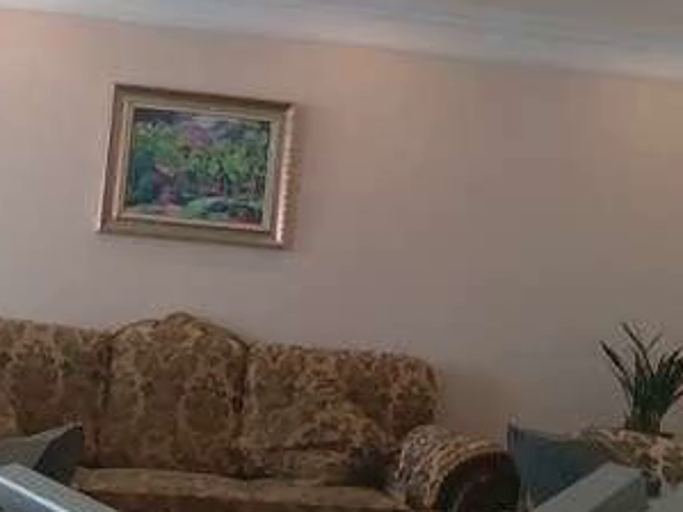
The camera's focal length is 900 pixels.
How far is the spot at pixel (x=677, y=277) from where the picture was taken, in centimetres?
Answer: 422.6 centimetres.
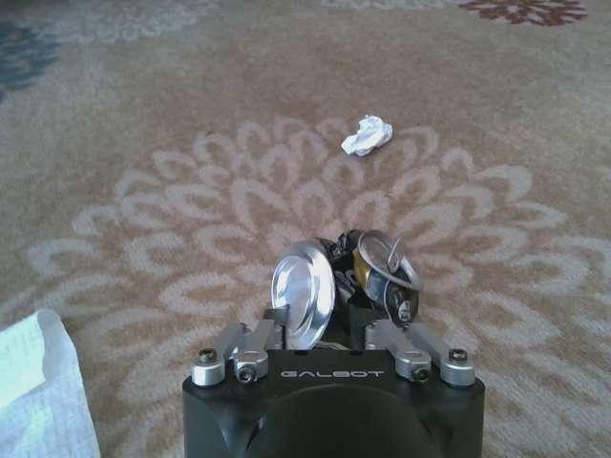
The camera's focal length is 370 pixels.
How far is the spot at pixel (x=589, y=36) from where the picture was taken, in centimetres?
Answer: 54.8 centimetres.
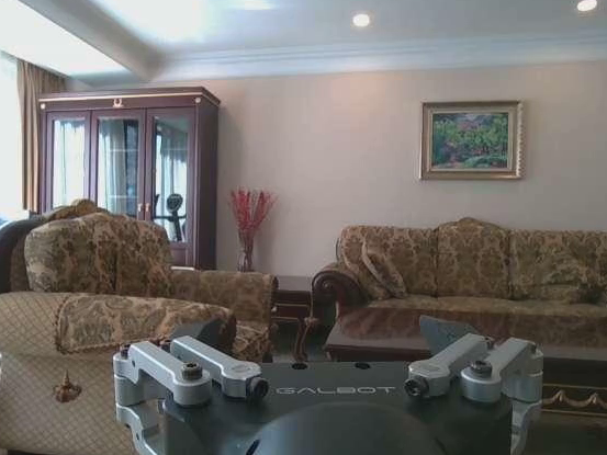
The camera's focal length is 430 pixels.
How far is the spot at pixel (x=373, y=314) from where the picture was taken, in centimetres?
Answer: 226.9 centimetres.
